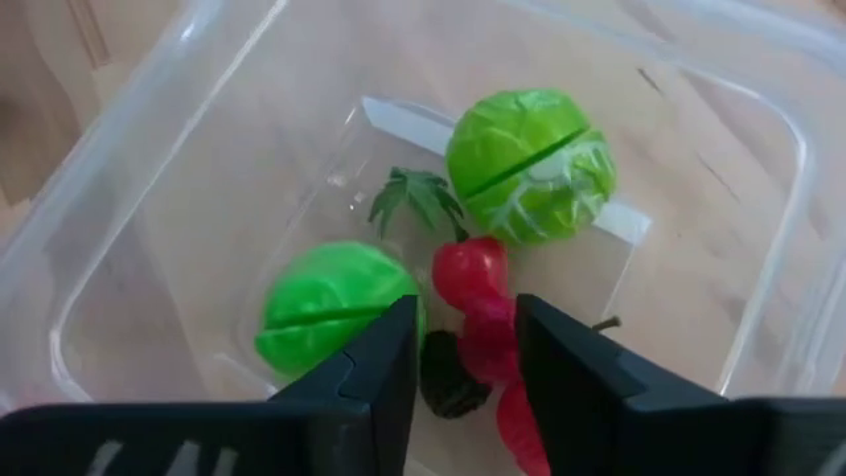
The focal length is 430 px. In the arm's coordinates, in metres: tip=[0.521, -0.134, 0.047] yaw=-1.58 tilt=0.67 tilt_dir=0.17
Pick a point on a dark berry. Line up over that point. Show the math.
Dark berry: at (450, 378)
Spot straight below the gripper: (474, 319)
Gap right in the image ≈ -0.008 m
Gap up in the image ≈ -0.016 m
Image right, in the arm's axes = (cos(yaw), sin(yaw)) = (cos(-1.58), sin(-1.58)) = (-0.009, -1.000)
Image up, in the arm's axes = (-sin(yaw), cos(yaw)) = (1.000, -0.009)
Move = gap right × image right + gap up × image up = -0.008 × (-0.009, -1.000) + (-0.016) × (1.000, -0.009) = (-0.016, 0.008) m
Target = tip + move = (0.521, -0.134) + (-0.016, 0.008) = (0.505, -0.126) m
Distance to move = √((-0.016)² + 0.008²) = 0.018 m
Lined up already (within 0.02 m)? 0.018 < 0.02, so yes
